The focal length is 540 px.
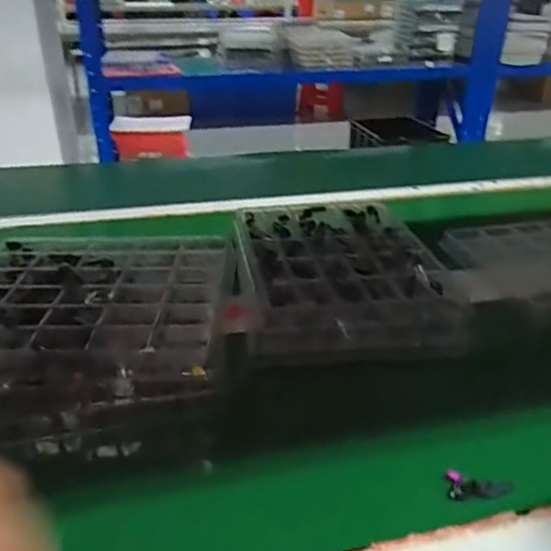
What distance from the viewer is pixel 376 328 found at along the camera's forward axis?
59.5cm

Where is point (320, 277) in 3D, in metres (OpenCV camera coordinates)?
(0.053, 0.003, 0.636)

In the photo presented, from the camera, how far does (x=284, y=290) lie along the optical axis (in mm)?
608

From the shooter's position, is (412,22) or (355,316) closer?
(355,316)

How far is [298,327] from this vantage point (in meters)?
0.587

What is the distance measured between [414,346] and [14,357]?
409mm

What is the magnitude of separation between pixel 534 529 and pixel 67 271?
51.6 cm

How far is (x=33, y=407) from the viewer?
530 millimetres

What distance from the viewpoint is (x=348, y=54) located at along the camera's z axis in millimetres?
2728

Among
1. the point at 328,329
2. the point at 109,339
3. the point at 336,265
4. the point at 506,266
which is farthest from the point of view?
the point at 506,266

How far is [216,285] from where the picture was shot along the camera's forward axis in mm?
642

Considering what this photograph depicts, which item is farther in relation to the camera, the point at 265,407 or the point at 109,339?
the point at 265,407

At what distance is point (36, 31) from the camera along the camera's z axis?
7.346 feet

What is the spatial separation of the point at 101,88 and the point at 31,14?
1.405 ft

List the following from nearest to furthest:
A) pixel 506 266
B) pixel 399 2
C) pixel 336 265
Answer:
pixel 336 265 < pixel 506 266 < pixel 399 2

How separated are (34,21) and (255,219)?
195.6 centimetres

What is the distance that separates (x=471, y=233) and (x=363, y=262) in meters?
0.255

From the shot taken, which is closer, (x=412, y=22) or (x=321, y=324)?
(x=321, y=324)

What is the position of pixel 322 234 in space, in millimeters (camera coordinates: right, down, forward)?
(65, -56, 751)

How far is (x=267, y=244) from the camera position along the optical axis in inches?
27.85

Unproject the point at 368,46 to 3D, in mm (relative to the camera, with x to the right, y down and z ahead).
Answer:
(456, -1126, 2685)

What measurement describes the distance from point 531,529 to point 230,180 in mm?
1218

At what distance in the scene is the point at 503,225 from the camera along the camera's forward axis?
87.8cm
